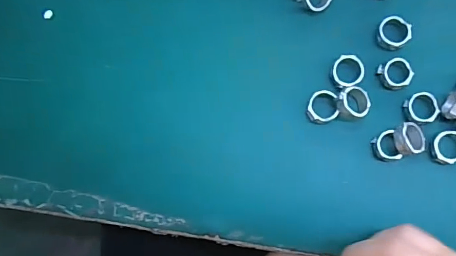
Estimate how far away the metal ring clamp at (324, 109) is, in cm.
27.8
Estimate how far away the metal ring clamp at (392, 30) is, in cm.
27.9
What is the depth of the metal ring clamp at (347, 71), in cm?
27.7
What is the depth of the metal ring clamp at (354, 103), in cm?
27.1
